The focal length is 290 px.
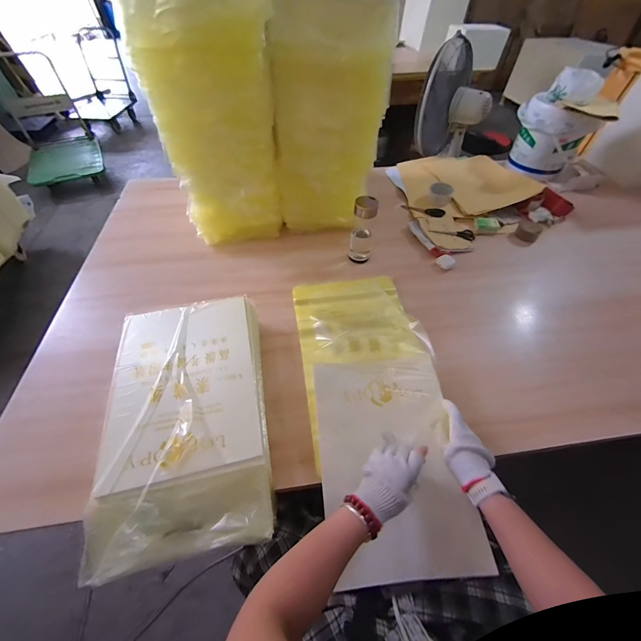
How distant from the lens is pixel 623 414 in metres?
0.670

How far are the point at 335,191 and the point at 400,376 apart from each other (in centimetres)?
62.4

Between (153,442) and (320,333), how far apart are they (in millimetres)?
386

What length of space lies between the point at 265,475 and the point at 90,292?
2.371 ft

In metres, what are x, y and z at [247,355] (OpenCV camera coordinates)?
(-0.155, 0.075, 0.613)

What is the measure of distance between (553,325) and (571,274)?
22.3 cm

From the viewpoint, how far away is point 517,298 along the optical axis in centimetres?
88.4

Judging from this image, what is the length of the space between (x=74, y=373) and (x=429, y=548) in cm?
77.9

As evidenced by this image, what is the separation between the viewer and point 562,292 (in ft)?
2.899

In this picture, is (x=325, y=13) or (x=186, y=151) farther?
(x=186, y=151)

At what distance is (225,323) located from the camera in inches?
25.99

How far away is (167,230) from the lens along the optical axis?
96.2 cm

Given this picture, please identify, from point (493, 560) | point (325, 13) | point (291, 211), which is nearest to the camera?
point (493, 560)

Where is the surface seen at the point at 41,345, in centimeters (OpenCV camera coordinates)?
(-65.6, 5.8, 68.0)

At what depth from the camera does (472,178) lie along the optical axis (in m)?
1.087

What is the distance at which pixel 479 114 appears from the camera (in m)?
1.183

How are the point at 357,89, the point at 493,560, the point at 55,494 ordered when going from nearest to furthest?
the point at 493,560 → the point at 55,494 → the point at 357,89

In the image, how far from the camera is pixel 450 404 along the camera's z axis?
0.550 m

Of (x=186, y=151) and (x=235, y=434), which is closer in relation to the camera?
(x=235, y=434)

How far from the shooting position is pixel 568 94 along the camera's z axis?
993 mm

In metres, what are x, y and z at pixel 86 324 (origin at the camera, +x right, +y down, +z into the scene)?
(-0.590, 0.011, 0.730)

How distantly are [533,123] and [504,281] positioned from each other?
65.6 centimetres

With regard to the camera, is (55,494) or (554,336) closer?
(55,494)
